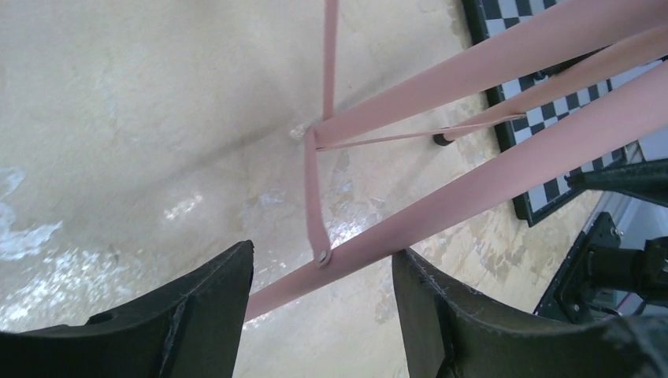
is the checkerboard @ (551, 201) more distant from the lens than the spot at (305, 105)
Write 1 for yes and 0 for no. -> 1
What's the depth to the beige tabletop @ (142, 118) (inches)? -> Around 9.5 inches.
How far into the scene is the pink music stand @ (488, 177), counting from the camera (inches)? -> Around 4.1 inches.
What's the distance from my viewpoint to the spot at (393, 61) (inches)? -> Around 14.2 inches.
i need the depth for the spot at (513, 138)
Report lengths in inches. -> Around 16.8 inches.
